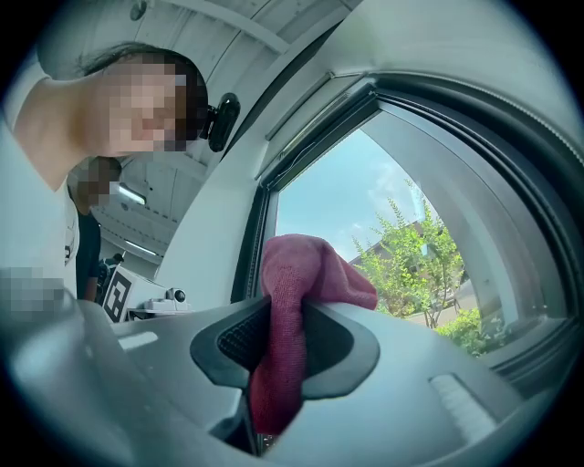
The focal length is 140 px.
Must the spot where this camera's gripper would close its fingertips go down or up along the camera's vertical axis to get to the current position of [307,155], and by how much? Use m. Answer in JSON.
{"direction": "up", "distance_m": 0.403}

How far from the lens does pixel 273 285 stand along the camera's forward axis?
100 millimetres

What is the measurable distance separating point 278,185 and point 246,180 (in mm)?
177

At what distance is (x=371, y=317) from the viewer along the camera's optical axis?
0.06m

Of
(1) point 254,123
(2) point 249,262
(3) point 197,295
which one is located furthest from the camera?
(1) point 254,123

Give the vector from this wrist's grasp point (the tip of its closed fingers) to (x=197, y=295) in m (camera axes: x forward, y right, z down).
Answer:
(0.230, -0.270, 0.135)

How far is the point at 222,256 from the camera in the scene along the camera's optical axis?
0.45m

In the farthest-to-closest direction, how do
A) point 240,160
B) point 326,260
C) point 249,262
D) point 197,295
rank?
point 240,160
point 249,262
point 197,295
point 326,260

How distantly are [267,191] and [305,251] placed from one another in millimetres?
664

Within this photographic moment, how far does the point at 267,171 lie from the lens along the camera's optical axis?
2.295ft

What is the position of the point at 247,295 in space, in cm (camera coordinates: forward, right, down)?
(41.2, -14.4, 21.1)

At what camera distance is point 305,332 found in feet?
0.30

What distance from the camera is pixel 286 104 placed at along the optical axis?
2.841ft

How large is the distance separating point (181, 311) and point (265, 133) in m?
1.35

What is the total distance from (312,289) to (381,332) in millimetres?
59

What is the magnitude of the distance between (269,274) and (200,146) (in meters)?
2.05

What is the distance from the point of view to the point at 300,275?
0.10 meters

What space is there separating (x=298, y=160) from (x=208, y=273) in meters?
0.58

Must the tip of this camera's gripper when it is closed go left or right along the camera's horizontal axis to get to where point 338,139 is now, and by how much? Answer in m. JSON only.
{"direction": "right", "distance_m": 0.210}

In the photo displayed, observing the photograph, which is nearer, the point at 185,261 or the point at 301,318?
the point at 301,318

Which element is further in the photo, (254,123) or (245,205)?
(254,123)

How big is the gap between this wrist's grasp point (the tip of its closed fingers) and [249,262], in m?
0.41

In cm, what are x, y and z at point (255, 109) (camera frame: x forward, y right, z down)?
(101.2, -33.5, -112.4)

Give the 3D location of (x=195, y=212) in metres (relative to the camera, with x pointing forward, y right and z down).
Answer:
(0.436, -0.347, -0.069)

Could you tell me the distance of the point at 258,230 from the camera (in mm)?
562

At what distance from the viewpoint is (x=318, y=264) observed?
10.6cm

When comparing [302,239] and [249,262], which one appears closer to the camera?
[302,239]
